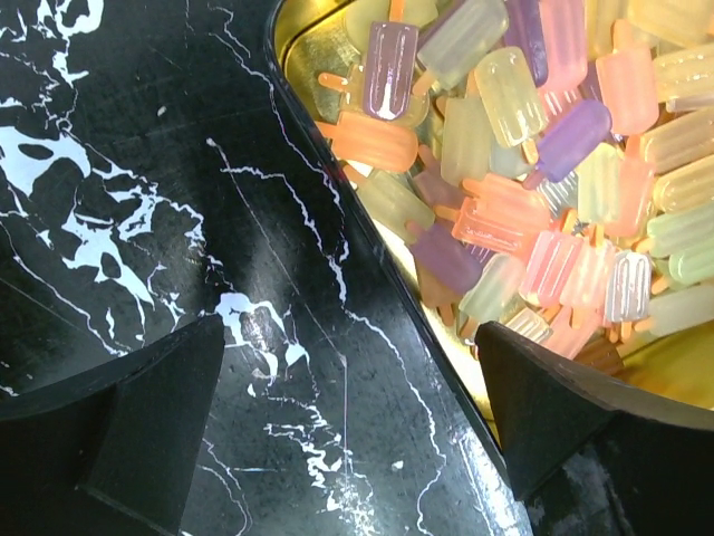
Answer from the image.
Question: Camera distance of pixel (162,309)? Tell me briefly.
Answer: Depth: 162 millimetres.

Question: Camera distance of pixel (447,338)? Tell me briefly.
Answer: Depth: 169 millimetres.

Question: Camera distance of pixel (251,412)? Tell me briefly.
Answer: Depth: 181 millimetres.

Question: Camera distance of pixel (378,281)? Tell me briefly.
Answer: Depth: 166 millimetres.

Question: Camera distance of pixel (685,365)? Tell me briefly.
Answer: Depth: 163 millimetres.

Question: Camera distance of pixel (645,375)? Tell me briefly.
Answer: Depth: 171 millimetres.

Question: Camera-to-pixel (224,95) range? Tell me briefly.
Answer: 140 millimetres, roughly.

